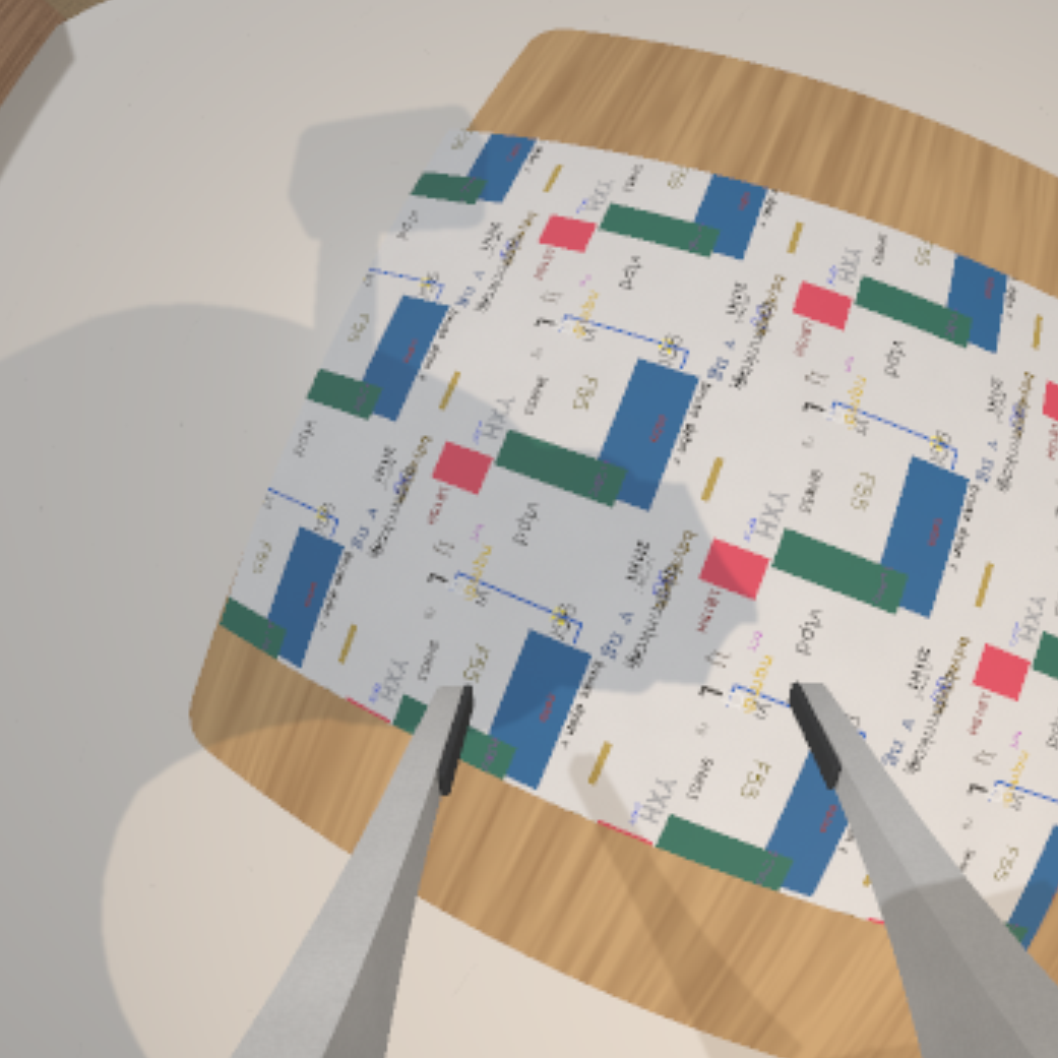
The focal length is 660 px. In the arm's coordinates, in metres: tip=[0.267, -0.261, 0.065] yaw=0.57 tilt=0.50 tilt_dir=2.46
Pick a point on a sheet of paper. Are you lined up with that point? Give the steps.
Sheet of paper: at (727, 516)
Where the gripper would land: (648, 682)
Gap right in the image ≈ 0.024 m
Gap up in the image ≈ 0.046 m
Image right, in the arm's axes = (cos(yaw), sin(yaw)) = (cos(0.57), sin(0.57)) = (0.842, 0.540)
Image up, in the arm's axes = (-sin(yaw), cos(yaw)) = (-0.540, 0.842)
Move = gap right × image right + gap up × image up = 0.024 × (0.842, 0.540) + 0.046 × (-0.540, 0.842) = (-0.005, 0.052) m
New position = tip + move = (0.267, -0.261) + (-0.005, 0.052) = (0.262, -0.209) m
Distance to move = √((-0.005)² + 0.052²) = 0.052 m
Lined up (within 0.02 m)? 0.052 ≥ 0.02, so no
